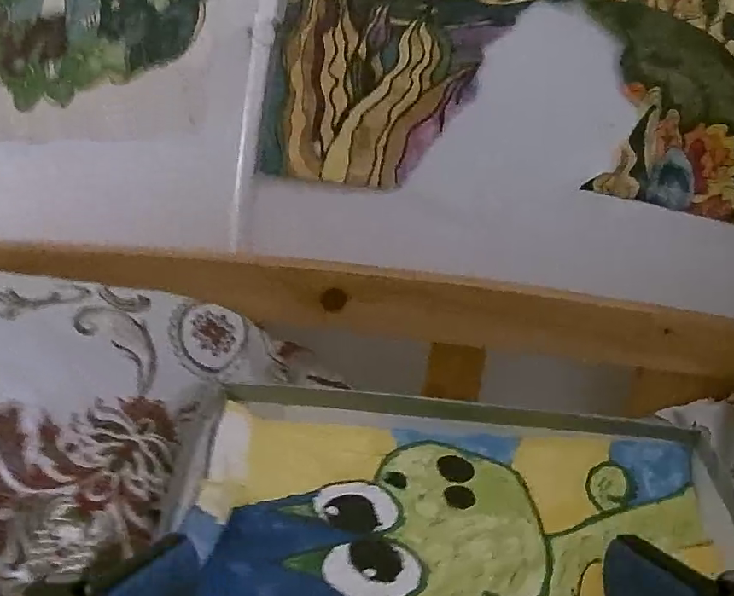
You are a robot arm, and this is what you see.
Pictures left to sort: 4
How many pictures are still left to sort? 4 pictures
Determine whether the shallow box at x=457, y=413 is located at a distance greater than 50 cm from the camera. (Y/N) N
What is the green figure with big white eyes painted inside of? A shallow, pale-edged frame or tray
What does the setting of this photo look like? It looks like an indoor spot beside a white wall, with patterned fabric next to a wooden rail.
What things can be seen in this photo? A painted cartoon-like green figure in a shallow frame or tray, a wooden rail, patterned fabric and colourful artwork on a white wall.
